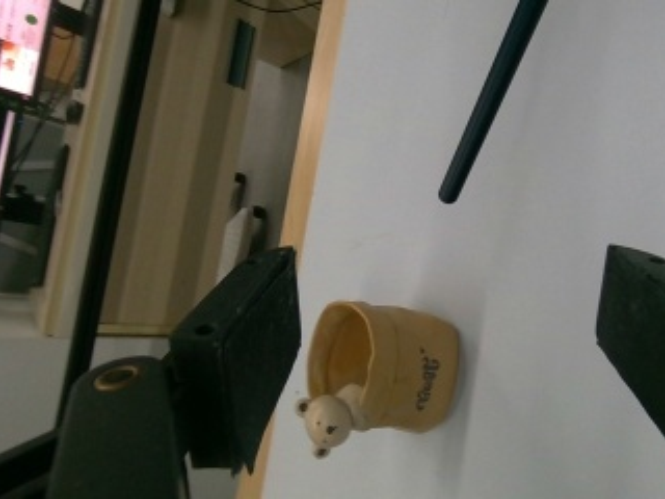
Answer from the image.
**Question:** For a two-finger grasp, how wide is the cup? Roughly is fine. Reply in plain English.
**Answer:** The width of the cup is 98 millimetres.

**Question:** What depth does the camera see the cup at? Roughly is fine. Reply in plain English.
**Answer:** In camera coordinates, the cup has a depth of 255 millimetres.

